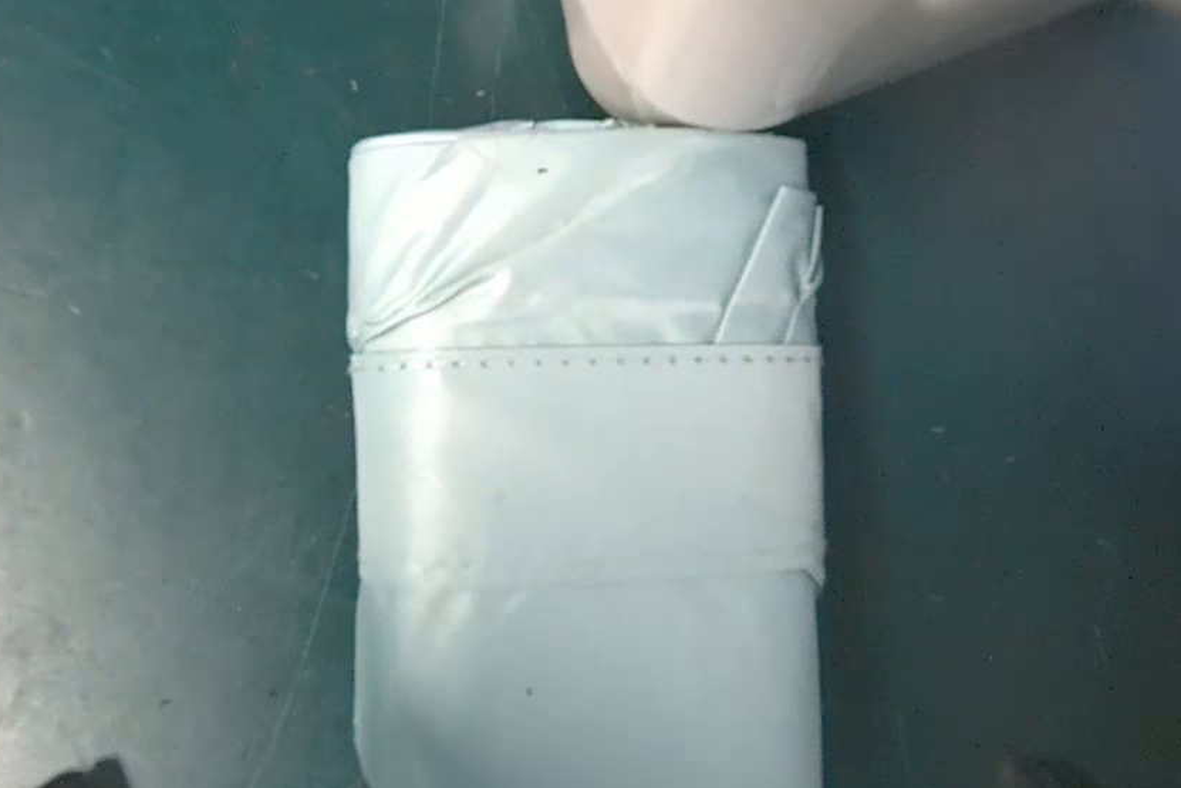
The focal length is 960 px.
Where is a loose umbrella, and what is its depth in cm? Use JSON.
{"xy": [586, 522], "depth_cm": 13.4}
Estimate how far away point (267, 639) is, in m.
0.155
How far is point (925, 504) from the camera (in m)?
0.175
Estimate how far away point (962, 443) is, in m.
0.178
